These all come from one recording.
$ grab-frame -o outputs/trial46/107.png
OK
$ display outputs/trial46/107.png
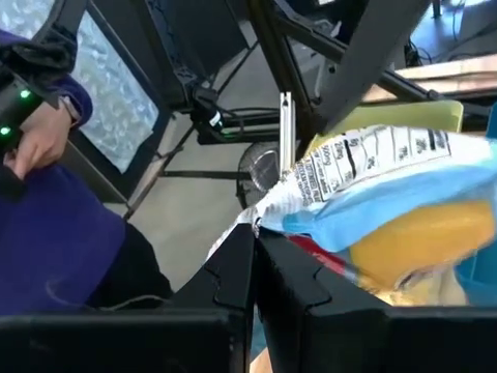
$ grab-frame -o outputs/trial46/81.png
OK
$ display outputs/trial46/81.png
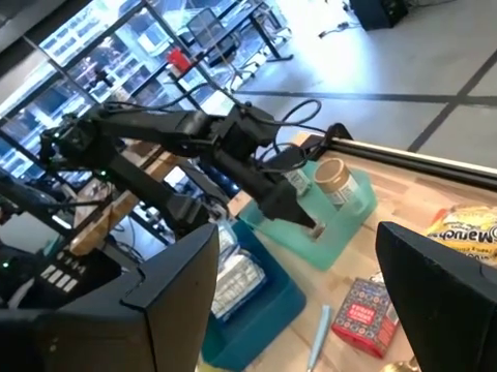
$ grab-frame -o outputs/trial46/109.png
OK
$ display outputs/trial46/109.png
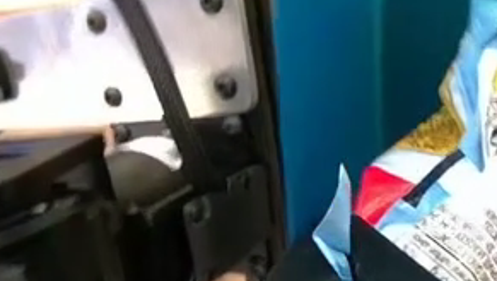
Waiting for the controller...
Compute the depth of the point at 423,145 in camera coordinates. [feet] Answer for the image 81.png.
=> 6.0 feet.
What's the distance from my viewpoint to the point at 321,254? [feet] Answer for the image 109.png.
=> 0.3 feet.
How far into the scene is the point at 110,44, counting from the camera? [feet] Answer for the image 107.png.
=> 8.2 feet.
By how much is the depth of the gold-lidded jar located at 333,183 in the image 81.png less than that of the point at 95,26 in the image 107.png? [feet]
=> 6.1 feet.
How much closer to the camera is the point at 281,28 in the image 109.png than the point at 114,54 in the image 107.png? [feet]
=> 7.8 feet.
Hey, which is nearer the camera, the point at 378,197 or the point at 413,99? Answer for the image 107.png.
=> The point at 378,197.
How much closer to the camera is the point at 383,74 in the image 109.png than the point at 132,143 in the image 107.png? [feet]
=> 7.4 feet.
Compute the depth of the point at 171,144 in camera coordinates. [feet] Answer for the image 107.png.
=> 9.2 feet.
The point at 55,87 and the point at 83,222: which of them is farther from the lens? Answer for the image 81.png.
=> The point at 55,87.
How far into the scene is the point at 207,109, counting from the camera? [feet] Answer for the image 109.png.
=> 0.7 feet.
